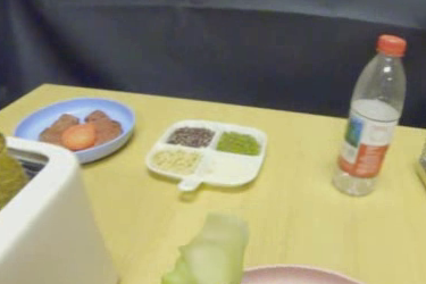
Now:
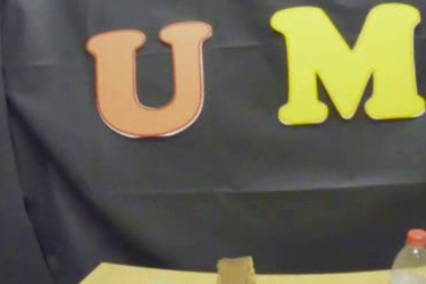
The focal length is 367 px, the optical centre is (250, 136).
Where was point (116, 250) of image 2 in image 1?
[63, 71]
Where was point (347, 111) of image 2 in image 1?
out of view
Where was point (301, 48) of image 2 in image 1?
out of view
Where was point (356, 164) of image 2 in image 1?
out of view
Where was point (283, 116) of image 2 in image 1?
out of view
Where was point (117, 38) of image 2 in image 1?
out of view
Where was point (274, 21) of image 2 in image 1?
out of view
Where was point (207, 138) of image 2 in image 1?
out of view
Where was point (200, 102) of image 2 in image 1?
out of view
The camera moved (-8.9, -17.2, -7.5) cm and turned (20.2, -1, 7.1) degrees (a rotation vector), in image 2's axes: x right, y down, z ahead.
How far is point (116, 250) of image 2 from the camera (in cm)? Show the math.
Match in image 1: (63, 71)
Lens distortion: too large to triangulate
Depth by eye ≈ 89.9 cm
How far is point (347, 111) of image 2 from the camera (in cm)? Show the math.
Match in image 1: out of view, so can't triangulate
Depth by eye ≈ 83.7 cm
